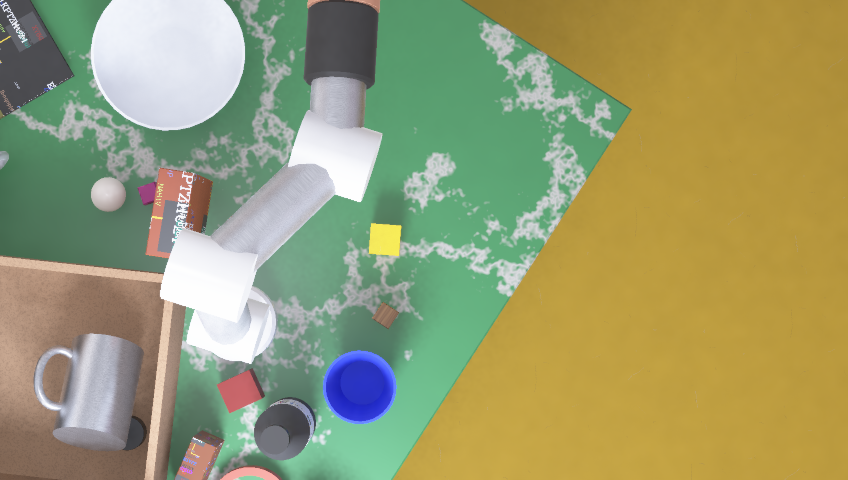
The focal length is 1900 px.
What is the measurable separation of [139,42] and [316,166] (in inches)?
20.93

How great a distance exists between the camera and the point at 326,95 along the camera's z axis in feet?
5.81

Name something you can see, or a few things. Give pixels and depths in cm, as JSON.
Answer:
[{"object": "block", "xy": [385, 239], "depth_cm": 217.2}, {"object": "bottle", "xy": [285, 428], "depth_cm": 198.4}]

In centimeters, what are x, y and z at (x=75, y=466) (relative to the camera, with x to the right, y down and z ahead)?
(-40.3, 26.2, 219.8)

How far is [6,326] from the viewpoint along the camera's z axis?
220.1cm

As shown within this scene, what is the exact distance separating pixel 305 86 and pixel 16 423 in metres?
0.51

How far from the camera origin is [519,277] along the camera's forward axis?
86.82 inches

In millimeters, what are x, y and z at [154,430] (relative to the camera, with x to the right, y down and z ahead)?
(-295, 209, 2082)

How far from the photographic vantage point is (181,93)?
220.4 cm

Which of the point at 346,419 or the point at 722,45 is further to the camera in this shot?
the point at 722,45

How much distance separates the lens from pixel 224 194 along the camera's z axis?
2.21 m

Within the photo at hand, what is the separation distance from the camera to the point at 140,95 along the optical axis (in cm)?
219.8

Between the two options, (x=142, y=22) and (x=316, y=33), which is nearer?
(x=316, y=33)

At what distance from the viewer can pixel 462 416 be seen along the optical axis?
2826 millimetres

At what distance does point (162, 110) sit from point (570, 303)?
857 mm

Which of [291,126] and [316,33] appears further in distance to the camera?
[291,126]

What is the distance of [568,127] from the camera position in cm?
220.9

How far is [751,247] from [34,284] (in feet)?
3.71
